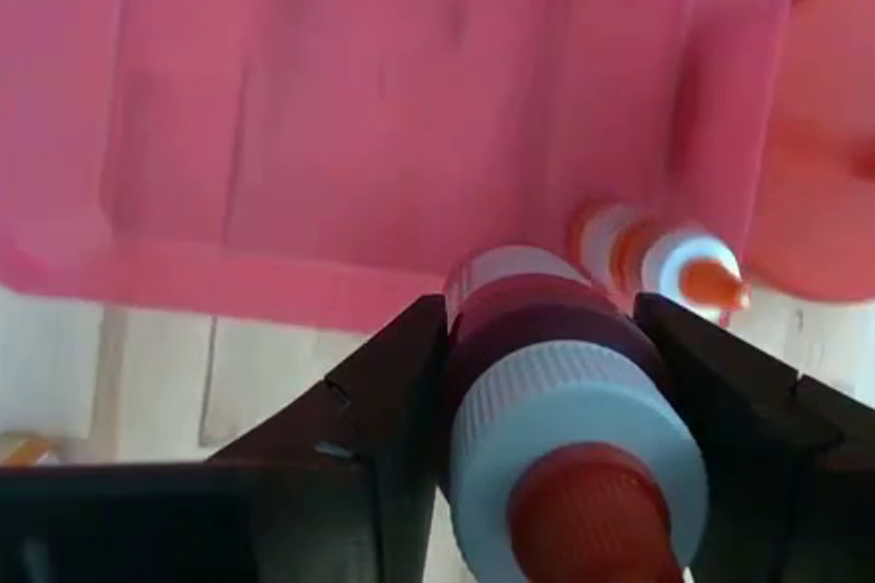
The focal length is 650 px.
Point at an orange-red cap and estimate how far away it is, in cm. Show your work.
Position in the image: (586, 502)
Edge pixels: (510, 513), (668, 513)
Size in pixels = 668 − 510 = 158 px
Actual size ≈ 1.5 cm
Depth = focal length × actual size / size in pixels = 650 × 1.5 / 158 = 6.2 cm
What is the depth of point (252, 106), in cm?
26.5
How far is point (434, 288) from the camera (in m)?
0.28
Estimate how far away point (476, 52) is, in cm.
27.5
